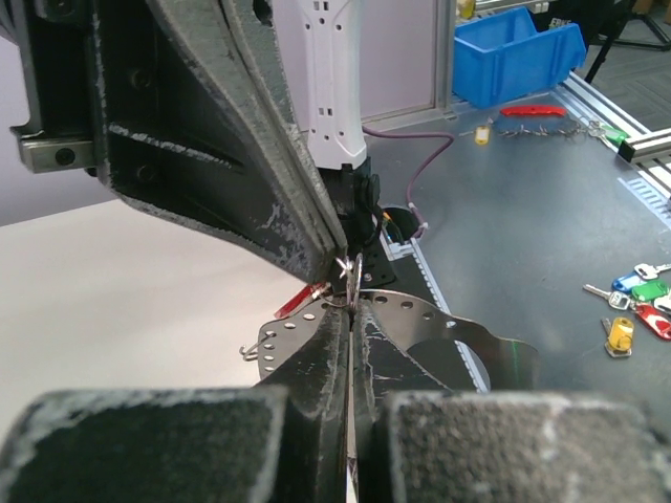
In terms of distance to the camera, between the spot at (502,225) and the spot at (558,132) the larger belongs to the spot at (558,132).
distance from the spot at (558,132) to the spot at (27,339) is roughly 88 centimeters
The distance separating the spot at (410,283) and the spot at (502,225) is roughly 17 centimeters.
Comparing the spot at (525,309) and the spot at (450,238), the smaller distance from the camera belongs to the spot at (525,309).
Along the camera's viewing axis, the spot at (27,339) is 63 centimeters out.
